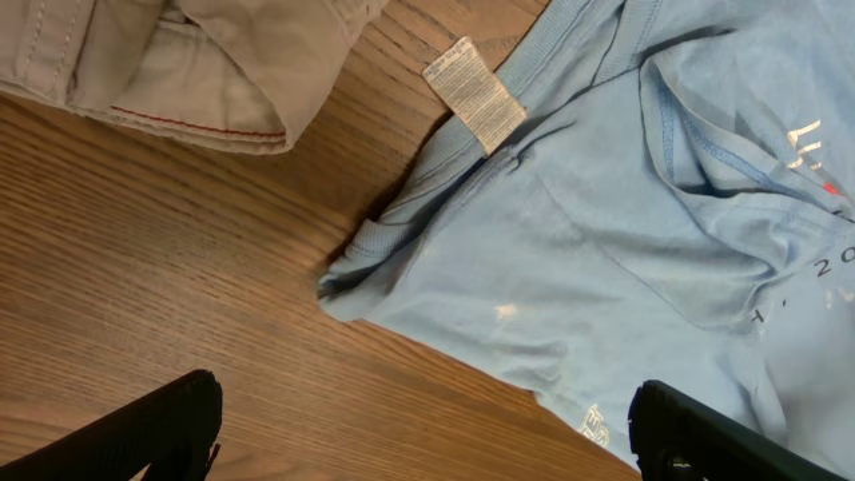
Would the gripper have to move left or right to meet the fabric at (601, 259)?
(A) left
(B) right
(B)
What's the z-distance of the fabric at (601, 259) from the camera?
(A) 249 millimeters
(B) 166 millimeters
(A)
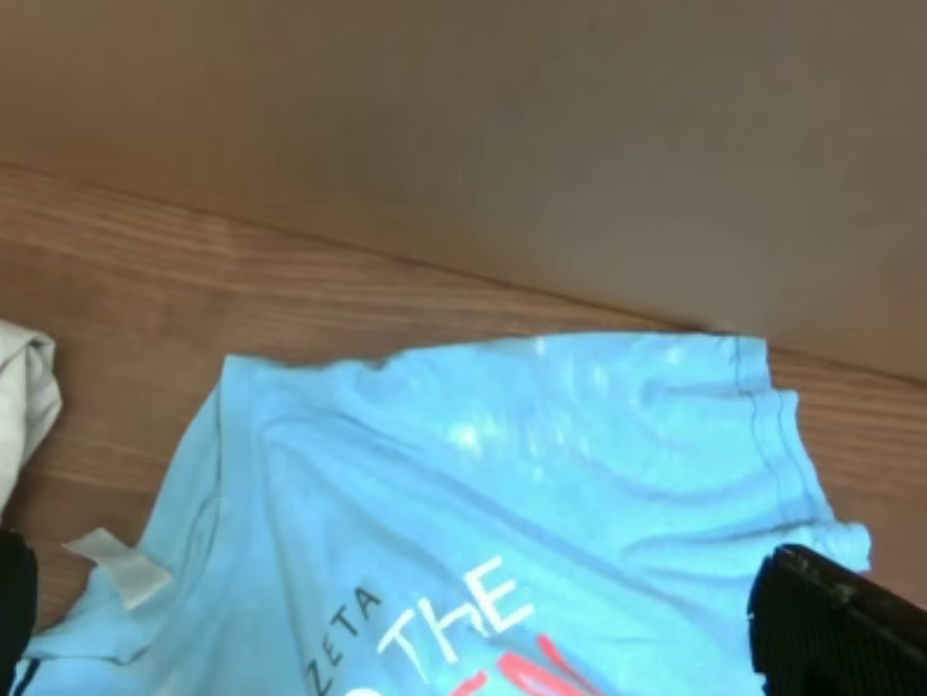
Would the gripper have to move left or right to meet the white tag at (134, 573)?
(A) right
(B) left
(B)
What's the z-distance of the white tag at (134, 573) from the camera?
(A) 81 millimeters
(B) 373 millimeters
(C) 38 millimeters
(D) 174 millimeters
(B)
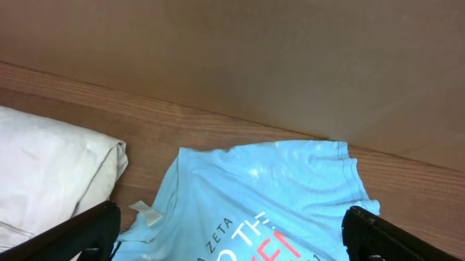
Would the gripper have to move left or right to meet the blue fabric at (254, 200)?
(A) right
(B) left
(A)
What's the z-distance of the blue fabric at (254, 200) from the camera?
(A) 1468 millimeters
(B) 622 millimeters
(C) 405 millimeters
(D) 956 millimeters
(C)
